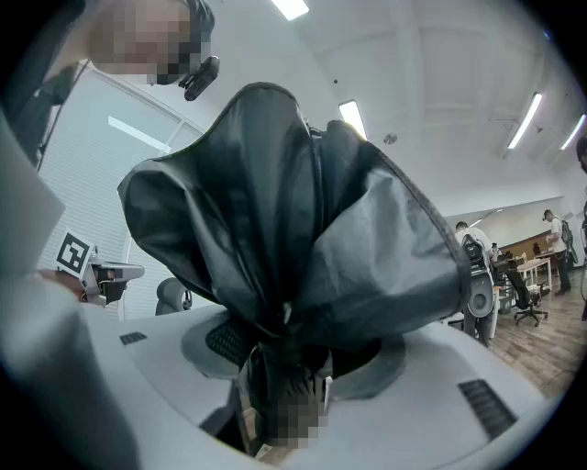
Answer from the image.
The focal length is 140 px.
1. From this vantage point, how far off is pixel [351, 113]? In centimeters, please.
116.4 centimeters
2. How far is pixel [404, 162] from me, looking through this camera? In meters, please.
1.442 meters
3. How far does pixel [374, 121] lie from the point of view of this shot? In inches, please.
51.8 inches
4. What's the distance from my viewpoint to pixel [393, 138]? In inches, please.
52.1 inches
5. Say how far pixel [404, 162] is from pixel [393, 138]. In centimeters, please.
34.3 centimeters
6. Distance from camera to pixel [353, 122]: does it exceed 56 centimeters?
yep
